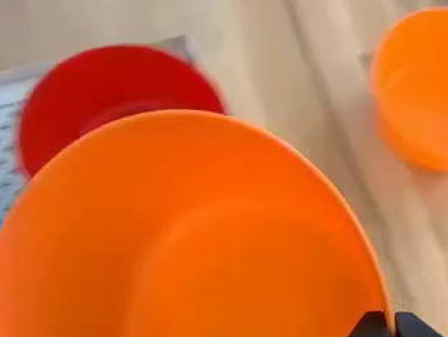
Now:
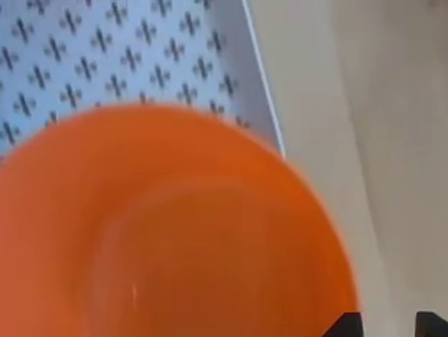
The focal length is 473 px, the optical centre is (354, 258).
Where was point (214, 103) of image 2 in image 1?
hidden
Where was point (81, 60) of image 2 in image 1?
hidden
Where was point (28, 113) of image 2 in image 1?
hidden
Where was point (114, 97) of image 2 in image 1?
hidden
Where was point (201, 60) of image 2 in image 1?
hidden
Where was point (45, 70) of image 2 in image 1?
hidden
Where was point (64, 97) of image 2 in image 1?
hidden
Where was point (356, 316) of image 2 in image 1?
on the gripper
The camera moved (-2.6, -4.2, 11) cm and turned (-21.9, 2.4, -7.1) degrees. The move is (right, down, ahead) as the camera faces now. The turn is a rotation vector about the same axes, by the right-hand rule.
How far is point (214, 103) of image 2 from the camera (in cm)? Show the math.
In image 1: hidden, so can't triangulate
Estimated depth ≈ 18.1 cm
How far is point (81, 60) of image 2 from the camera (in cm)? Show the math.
In image 1: hidden, so can't triangulate
Estimated depth ≈ 16.9 cm
